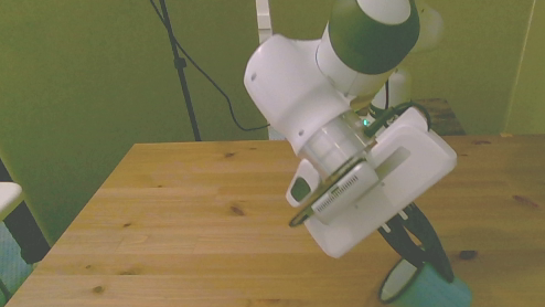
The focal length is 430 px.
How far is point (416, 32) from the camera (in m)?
0.451
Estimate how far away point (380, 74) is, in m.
0.483
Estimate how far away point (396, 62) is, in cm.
46.1
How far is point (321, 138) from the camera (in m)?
0.469
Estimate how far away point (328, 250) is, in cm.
53.2
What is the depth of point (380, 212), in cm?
48.7
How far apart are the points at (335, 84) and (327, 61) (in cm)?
3.1
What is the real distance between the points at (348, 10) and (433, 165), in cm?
17.9
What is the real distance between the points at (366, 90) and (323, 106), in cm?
6.8
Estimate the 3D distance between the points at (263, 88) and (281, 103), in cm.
2.9
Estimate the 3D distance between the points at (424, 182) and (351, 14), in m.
0.187
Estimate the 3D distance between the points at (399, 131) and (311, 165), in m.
0.105
